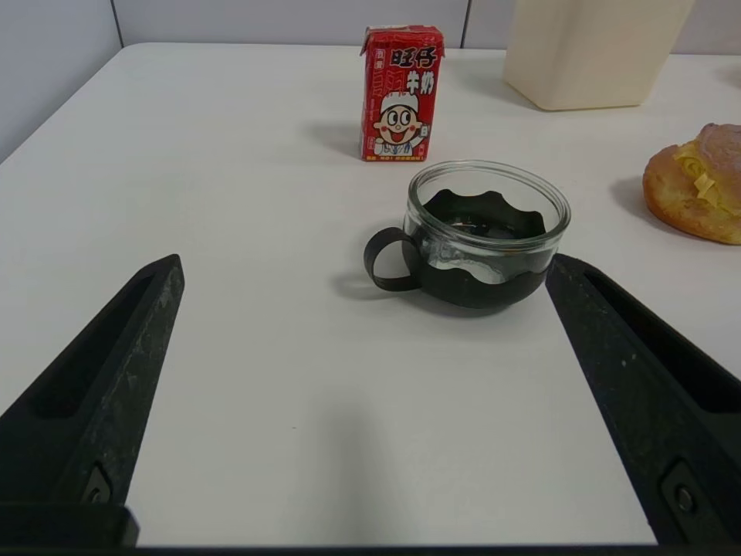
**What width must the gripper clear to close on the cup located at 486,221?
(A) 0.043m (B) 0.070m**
B

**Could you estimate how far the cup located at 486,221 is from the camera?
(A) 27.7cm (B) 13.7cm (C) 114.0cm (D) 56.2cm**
A

